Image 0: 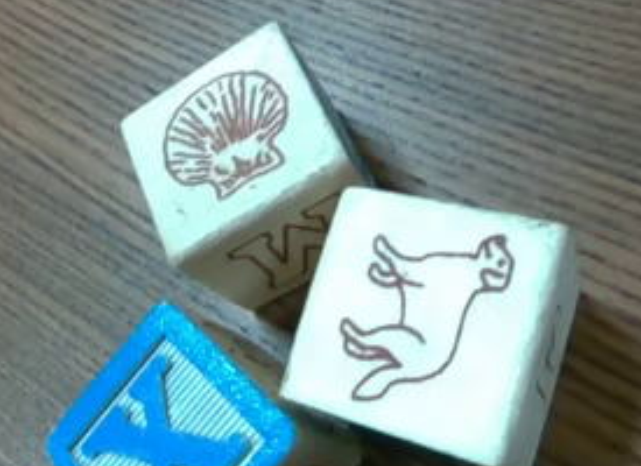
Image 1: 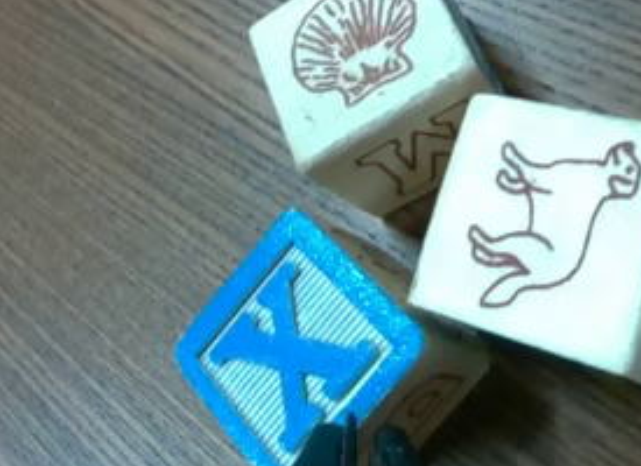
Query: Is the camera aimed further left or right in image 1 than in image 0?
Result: Left
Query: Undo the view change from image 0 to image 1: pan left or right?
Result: Right
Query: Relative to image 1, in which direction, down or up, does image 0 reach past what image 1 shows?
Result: Up
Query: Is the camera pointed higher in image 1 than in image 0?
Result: No
